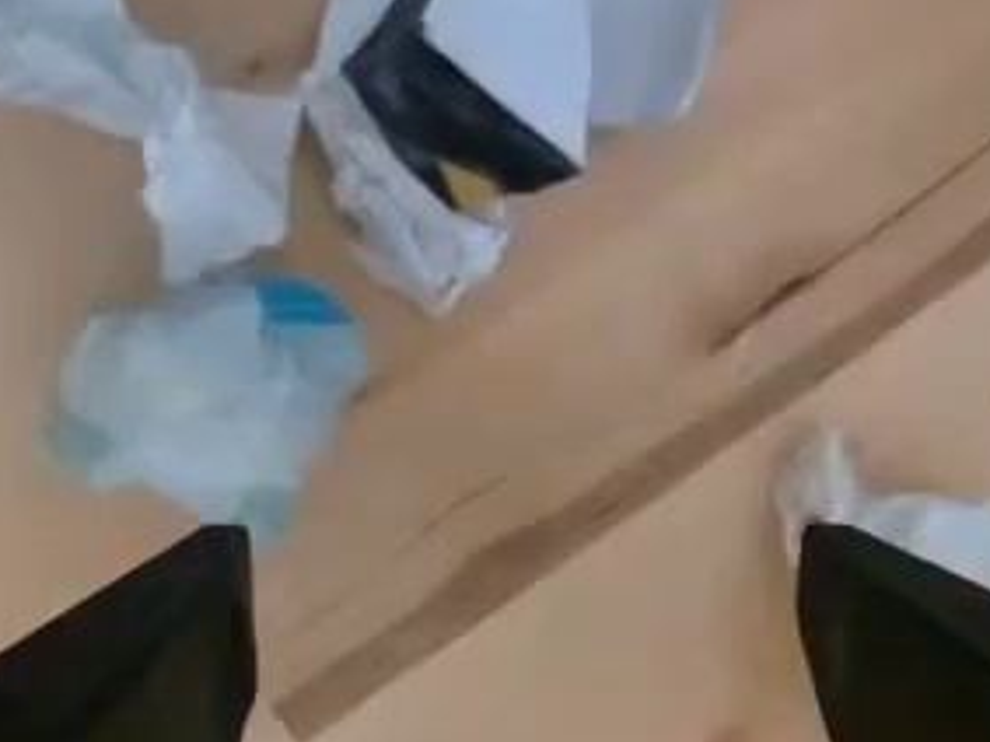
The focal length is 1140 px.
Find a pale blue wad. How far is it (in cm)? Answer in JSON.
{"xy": [208, 400], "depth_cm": 17.0}
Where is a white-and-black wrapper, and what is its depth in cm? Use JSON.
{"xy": [508, 40], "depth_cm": 17.0}
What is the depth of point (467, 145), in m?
0.170
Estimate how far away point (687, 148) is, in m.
0.207
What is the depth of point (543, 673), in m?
0.211
